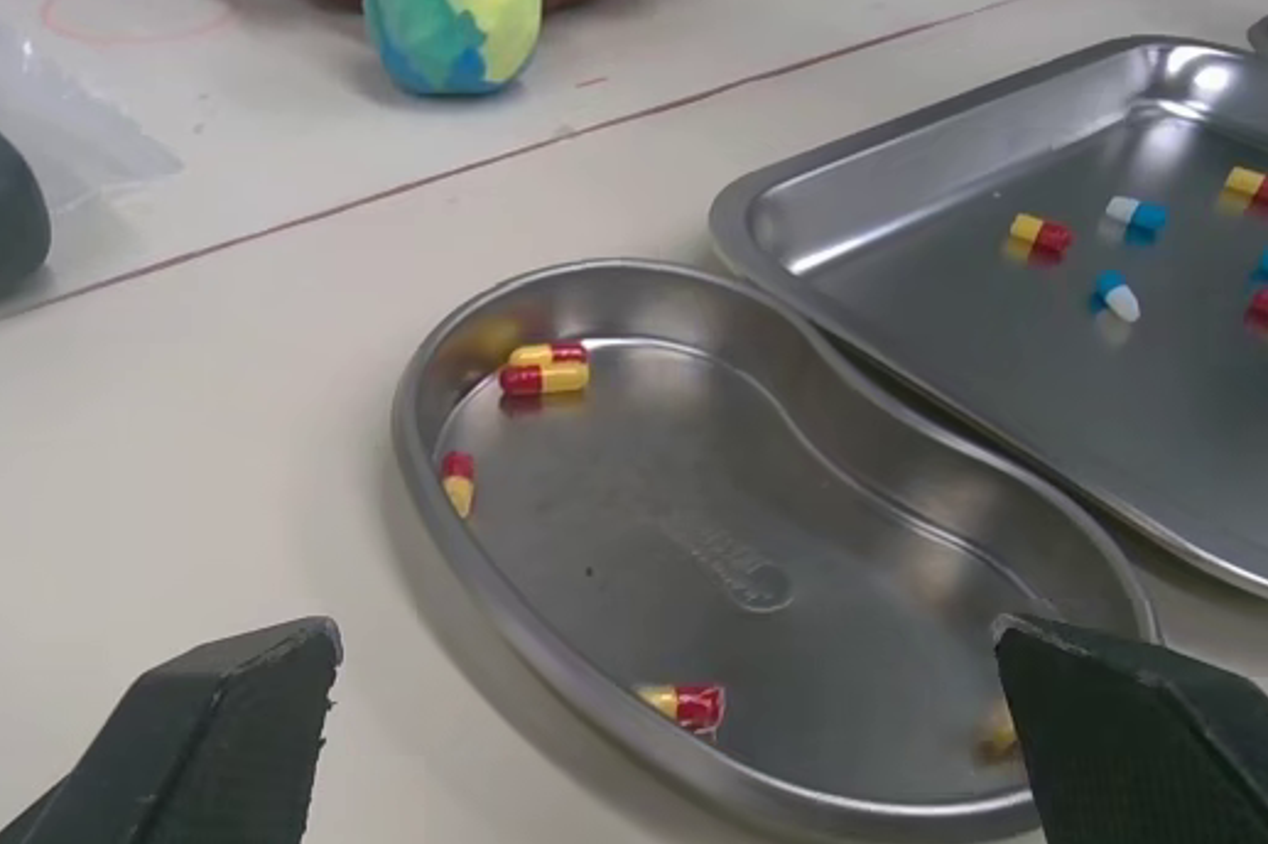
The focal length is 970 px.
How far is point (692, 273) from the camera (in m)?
0.259
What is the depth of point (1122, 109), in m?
0.399
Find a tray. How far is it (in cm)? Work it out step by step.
Location: (732, 516)
Opposite edges: (424, 343), (988, 718)
Span in pixels = √((988 − 424)² + (718 − 343)²) = 677 px
Physical span ≈ 14.8 cm
Depth = focal length × physical span / span in pixels = 970 × 14.8 / 677 = 21.2 cm
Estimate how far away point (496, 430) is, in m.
0.240
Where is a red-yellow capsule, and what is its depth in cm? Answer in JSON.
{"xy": [459, 462], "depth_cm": 22.4}
